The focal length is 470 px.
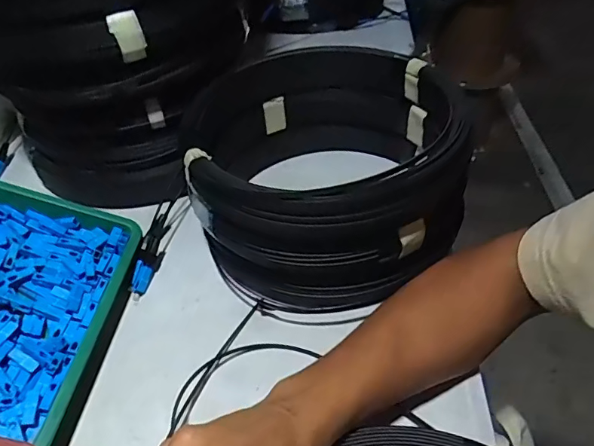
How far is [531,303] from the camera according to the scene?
0.357 metres

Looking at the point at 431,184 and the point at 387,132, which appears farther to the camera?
the point at 387,132

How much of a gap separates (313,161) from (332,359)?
32.6cm

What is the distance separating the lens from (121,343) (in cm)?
41.5

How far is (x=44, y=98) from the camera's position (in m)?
0.460

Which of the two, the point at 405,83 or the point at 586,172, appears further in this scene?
the point at 586,172

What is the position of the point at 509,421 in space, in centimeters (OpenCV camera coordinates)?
(23.0, 21.4, 51.1)

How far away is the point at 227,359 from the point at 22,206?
0.843 feet

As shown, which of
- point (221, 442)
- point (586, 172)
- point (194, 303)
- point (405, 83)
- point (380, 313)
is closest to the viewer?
point (221, 442)

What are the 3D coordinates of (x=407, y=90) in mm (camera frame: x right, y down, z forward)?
(114, -137, 491)

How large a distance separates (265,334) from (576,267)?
24.1cm

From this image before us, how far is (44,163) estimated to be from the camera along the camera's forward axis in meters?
0.547

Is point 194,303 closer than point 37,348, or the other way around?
point 37,348

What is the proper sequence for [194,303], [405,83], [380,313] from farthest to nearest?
[405,83]
[194,303]
[380,313]

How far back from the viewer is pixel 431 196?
370mm

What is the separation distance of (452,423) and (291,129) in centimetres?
36.4

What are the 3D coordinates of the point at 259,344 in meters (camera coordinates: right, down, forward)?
(-0.031, 0.102, 0.398)

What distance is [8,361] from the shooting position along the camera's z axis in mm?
371

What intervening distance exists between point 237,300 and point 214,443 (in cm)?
21.8

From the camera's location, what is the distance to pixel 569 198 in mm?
1534

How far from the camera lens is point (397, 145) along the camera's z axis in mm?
551

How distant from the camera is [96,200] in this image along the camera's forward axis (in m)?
0.561

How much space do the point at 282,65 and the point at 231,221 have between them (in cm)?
22.1
